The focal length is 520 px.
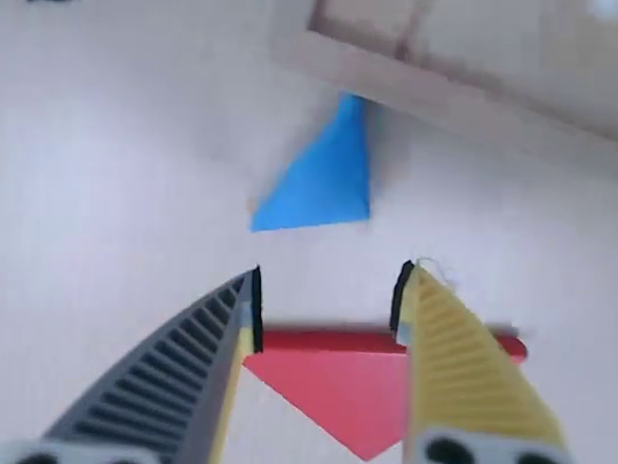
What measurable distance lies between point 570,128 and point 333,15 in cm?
6.7

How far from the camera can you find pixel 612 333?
166 millimetres

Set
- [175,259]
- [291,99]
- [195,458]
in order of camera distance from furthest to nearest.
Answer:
[175,259] → [291,99] → [195,458]

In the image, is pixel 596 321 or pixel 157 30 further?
pixel 596 321

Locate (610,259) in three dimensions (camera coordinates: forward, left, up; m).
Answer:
(0.155, -0.087, -0.008)

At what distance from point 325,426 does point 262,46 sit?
123 millimetres

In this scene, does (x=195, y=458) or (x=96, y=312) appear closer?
(x=195, y=458)

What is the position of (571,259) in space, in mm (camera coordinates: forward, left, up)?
(155, -76, -8)

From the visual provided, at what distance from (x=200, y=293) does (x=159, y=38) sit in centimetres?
7.7

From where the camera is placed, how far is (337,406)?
0.175 m

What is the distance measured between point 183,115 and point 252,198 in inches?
1.19

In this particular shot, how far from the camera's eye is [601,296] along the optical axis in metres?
0.161

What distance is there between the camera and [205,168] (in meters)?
0.146

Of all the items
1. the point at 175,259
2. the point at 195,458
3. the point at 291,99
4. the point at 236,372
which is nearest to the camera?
the point at 195,458

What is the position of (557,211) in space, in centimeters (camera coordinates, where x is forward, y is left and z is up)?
(14.8, -6.9, 0.6)

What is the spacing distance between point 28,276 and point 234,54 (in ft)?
0.324

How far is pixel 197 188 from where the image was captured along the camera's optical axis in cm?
14.8

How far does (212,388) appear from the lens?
0.092 meters

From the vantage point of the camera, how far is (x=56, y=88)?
137 millimetres

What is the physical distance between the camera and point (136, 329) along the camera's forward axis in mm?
173

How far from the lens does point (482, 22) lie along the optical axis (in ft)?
0.412

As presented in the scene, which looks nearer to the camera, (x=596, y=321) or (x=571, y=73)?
(x=571, y=73)

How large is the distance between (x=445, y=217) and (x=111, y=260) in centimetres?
10.2
